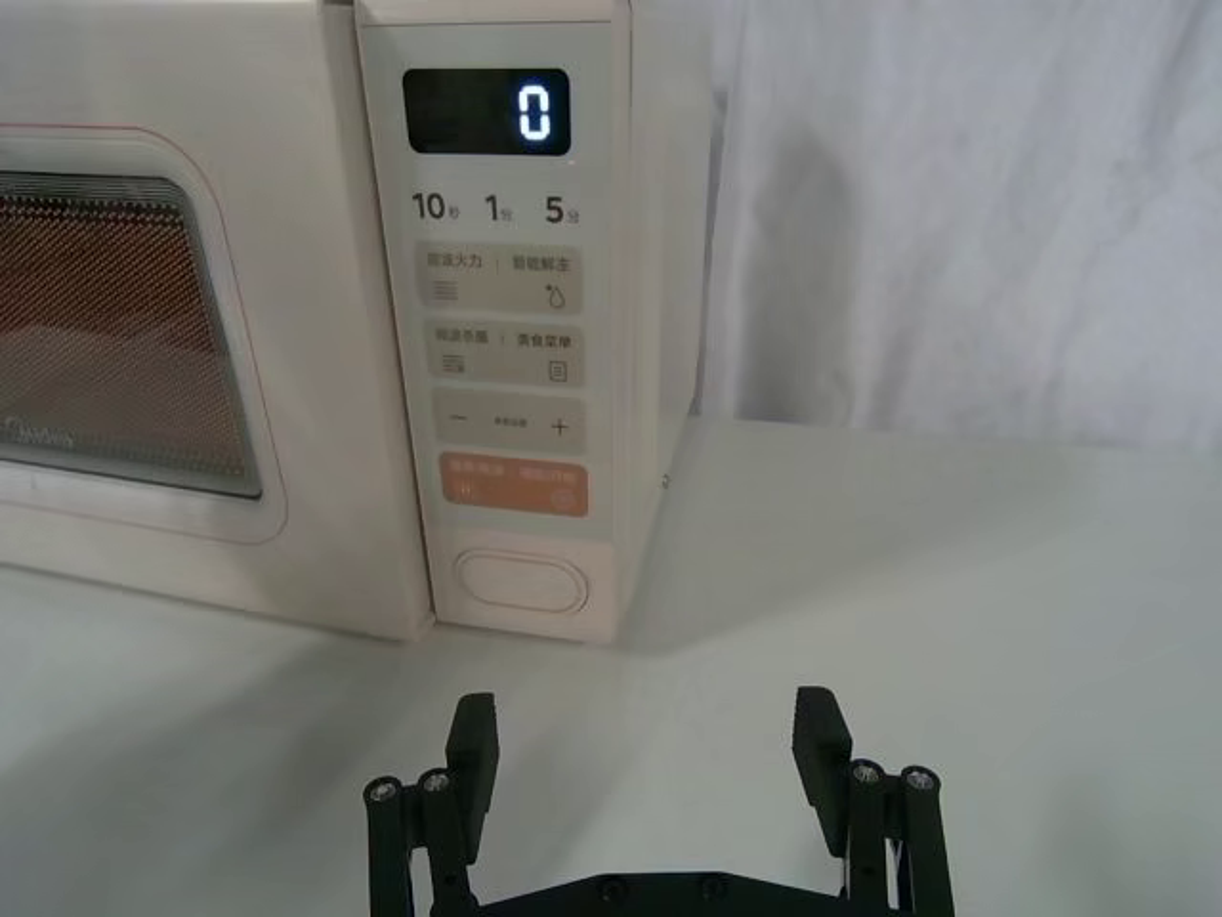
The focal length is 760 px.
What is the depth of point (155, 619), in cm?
35.3
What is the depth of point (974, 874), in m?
0.247
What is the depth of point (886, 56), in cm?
50.0
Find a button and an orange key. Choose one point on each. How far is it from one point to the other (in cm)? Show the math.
Button: at (520, 579), depth: about 31.4 cm
Orange key: at (512, 484), depth: about 29.1 cm
Gap in the image plane: about 4.0 cm
Depth gap = 31.4 - 29.1 = 2.3 cm
Total distance = sqrt(gap in the image plane^2 + depth gap^2) = sqrt(4.0^2 + 2.3^2) = 4.6 cm
